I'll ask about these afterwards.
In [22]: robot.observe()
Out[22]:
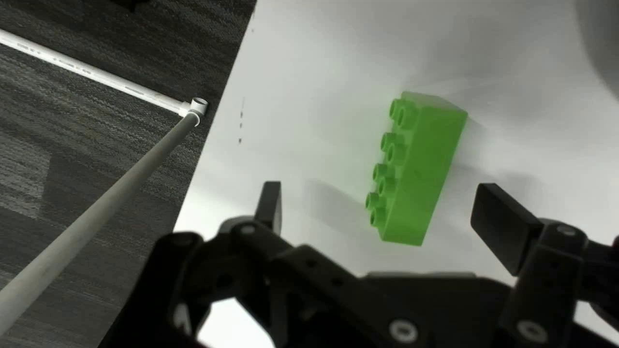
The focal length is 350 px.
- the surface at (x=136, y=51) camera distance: 88 centimetres
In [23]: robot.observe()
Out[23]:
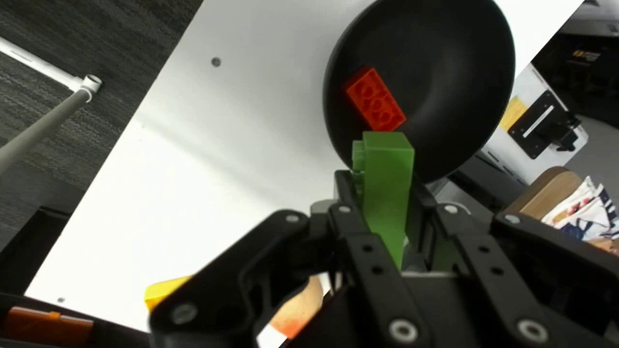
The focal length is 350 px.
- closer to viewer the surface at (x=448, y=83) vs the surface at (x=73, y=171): the surface at (x=448, y=83)
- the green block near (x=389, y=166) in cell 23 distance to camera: 16 centimetres
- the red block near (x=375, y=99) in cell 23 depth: 32 centimetres
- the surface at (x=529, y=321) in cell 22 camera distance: 7 centimetres
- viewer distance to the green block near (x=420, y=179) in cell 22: 15 centimetres
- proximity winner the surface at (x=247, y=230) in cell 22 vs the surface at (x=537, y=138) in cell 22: the surface at (x=247, y=230) in cell 22
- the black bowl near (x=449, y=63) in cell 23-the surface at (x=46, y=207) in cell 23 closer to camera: the black bowl near (x=449, y=63) in cell 23
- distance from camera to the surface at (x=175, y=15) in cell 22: 85 centimetres
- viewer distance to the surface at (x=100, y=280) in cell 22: 115 centimetres
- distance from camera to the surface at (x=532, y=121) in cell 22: 18 centimetres
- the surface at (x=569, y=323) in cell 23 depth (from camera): 8 centimetres
